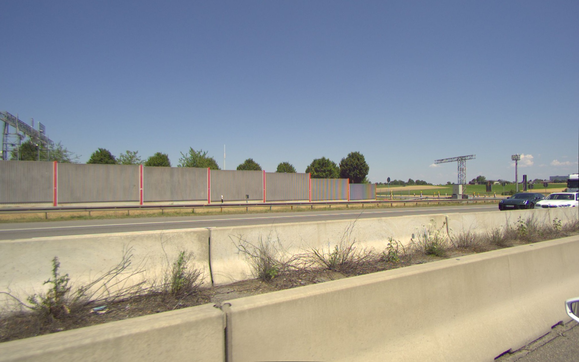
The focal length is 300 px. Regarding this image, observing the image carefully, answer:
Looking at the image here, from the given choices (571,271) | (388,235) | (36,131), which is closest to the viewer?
(571,271)

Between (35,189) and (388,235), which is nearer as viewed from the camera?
(388,235)

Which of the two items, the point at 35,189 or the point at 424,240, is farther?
the point at 35,189

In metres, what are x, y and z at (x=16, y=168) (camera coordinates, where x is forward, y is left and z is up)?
(21.97, 20.40, 1.02)

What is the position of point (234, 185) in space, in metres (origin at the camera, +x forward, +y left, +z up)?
(30.69, 5.89, -0.21)

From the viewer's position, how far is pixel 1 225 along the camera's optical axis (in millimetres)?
12744

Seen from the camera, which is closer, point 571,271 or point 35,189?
point 571,271

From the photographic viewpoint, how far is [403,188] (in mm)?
55933

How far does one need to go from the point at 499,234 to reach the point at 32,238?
43.8 ft

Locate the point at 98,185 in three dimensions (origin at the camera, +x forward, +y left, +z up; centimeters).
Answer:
(2466, 1602, -19)

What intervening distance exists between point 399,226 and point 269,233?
3.23 meters

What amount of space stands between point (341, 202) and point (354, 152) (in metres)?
40.0

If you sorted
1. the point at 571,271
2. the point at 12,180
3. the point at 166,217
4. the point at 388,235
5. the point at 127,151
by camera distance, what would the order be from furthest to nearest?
the point at 127,151 > the point at 12,180 > the point at 166,217 > the point at 388,235 > the point at 571,271

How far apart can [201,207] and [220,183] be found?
543 cm

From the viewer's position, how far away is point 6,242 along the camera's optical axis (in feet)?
26.7

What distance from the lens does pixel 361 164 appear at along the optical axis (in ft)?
229

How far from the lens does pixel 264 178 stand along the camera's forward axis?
106 ft

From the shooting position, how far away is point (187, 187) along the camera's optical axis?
28283 millimetres

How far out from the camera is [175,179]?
27.7 meters

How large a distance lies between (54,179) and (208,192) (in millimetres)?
12093

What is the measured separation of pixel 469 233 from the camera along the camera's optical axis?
756 centimetres

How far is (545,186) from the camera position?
52281 millimetres

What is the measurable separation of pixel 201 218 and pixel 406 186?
154 ft
